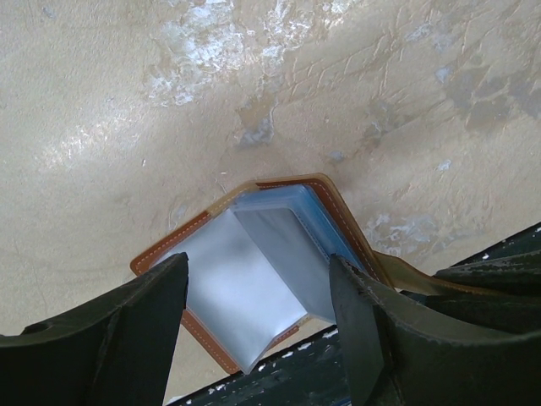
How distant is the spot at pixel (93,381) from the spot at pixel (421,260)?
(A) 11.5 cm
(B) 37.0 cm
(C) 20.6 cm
C
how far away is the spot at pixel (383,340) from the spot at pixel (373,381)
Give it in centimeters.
1.6 cm
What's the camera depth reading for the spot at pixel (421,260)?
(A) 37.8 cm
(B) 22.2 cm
B
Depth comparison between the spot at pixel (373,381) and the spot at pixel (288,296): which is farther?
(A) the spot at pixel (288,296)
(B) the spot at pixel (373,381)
A
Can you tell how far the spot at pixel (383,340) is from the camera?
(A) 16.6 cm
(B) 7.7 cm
B
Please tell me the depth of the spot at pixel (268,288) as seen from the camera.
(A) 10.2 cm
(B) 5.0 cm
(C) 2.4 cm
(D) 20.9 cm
D
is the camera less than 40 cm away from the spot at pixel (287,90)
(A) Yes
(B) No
A
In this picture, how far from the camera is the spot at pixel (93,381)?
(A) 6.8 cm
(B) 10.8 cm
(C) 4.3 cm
A
